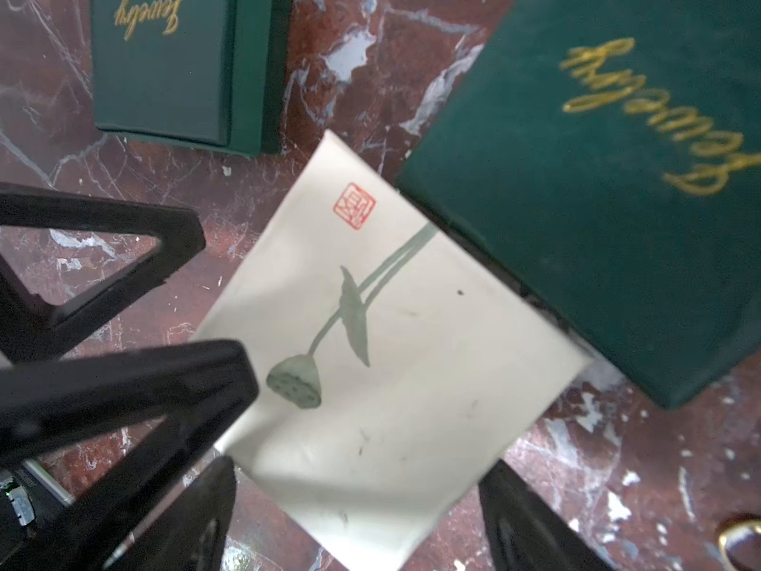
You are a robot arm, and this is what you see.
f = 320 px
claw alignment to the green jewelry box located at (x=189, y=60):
Left by 62 millimeters and up by 105 millimeters
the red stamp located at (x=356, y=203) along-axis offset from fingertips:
22 millimeters
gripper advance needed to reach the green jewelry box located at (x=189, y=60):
78 millimeters
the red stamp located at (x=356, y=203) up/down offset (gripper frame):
Up by 68 millimeters
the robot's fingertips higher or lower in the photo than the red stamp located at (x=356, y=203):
Lower
